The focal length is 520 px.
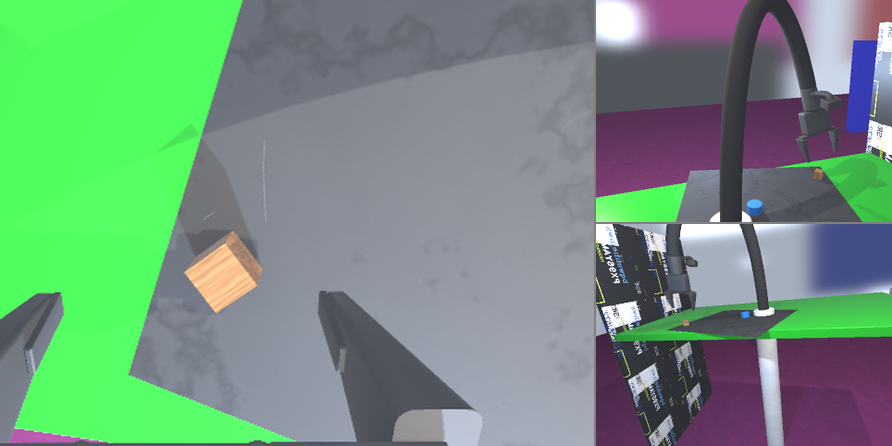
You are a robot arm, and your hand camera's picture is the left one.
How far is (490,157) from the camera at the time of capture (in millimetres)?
226

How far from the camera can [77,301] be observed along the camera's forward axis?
0.247 metres

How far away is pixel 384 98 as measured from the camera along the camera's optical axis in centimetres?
22.1

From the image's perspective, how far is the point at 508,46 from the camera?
0.216 metres

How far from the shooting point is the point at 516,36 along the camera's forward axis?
21.5 cm

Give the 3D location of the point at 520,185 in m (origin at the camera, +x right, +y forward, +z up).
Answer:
(0.088, 0.228, 0.015)

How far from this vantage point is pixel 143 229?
0.238m

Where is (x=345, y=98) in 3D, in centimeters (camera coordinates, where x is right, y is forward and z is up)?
(1.9, 22.1, 5.2)

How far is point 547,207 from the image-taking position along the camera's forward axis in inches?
9.06

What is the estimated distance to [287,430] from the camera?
259 millimetres

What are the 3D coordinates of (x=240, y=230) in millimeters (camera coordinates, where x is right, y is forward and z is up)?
(-26, 236, -3)

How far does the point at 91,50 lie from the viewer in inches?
8.62
